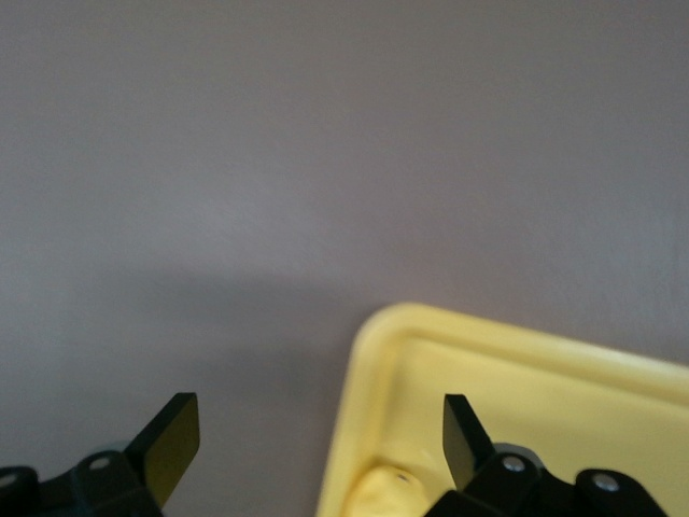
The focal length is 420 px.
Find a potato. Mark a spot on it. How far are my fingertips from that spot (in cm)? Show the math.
Where the fingertips would meet: at (321, 420), depth ~ 16.4 cm
Potato: at (390, 494), depth ~ 25.5 cm
Forward = object depth - fingertip depth = 25.5 - 16.4 = 9.1 cm
Right of the fingertips ~ 3.6 cm
Down from the fingertips ~ 8.0 cm
Straight-line distance = sqrt(forward**2 + right**2 + down**2) = sqrt(9.1**2 + 3.6**2 + 8.0**2) = 12.6 cm
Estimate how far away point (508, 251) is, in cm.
26.1
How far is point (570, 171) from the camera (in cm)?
25.5
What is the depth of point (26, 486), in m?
0.10
